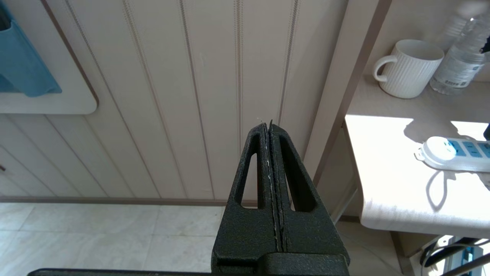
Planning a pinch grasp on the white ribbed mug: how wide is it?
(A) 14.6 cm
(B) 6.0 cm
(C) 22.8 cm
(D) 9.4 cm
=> D
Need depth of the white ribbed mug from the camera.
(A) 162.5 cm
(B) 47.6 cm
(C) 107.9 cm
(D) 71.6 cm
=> B
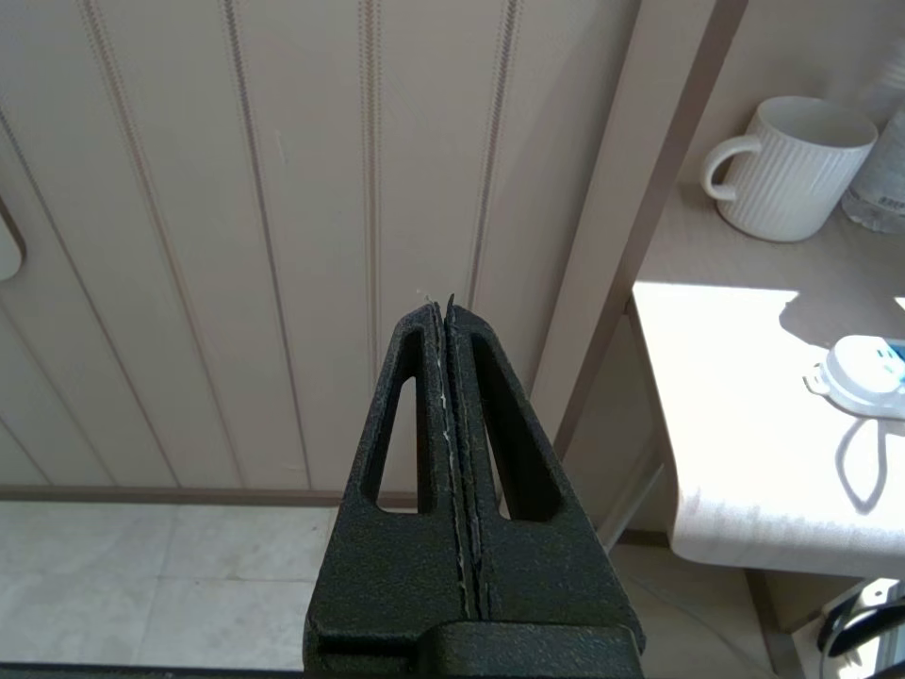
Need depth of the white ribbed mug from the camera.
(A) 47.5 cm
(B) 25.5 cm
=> A
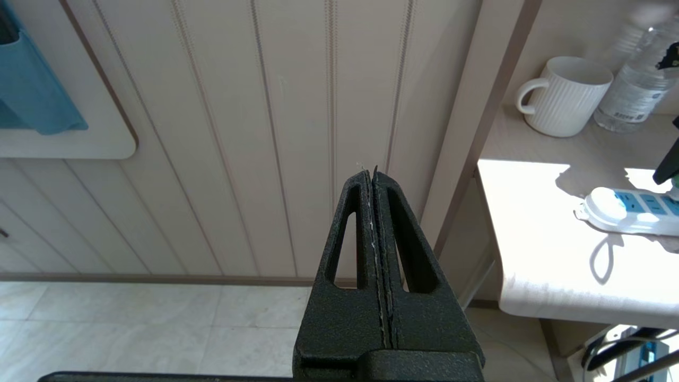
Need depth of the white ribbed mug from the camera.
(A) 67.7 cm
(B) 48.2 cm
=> B
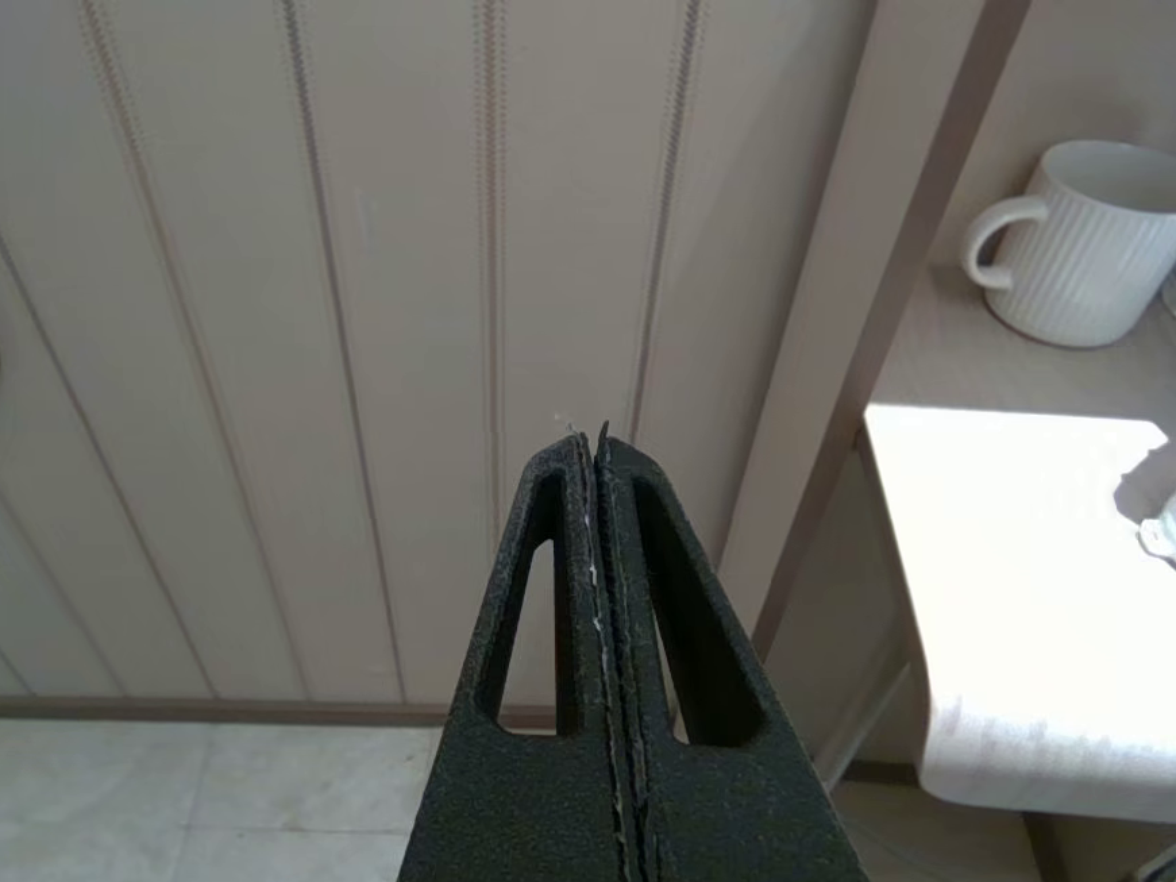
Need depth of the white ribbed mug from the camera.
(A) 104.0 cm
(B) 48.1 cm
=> B
